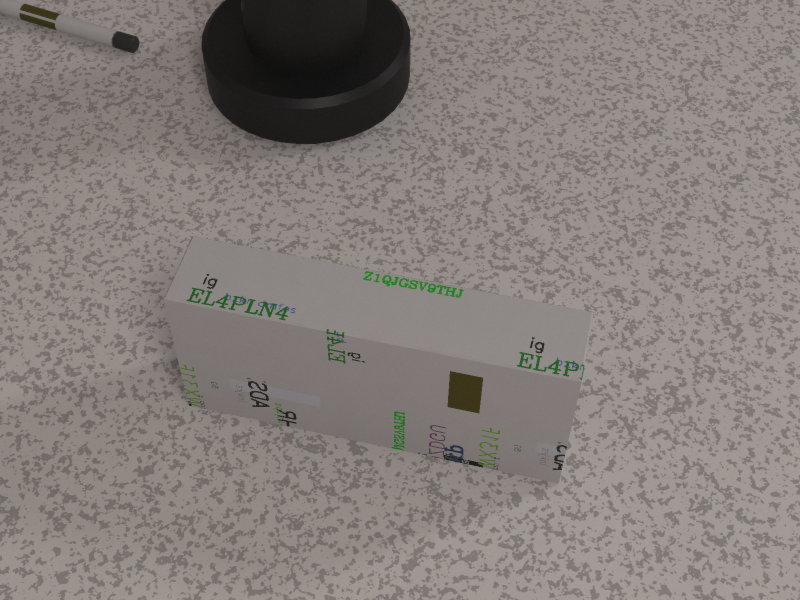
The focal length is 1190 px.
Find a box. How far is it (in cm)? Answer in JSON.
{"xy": [378, 357], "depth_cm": 50.9}
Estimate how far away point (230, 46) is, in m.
0.691
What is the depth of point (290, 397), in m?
0.551
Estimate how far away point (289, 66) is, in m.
0.675
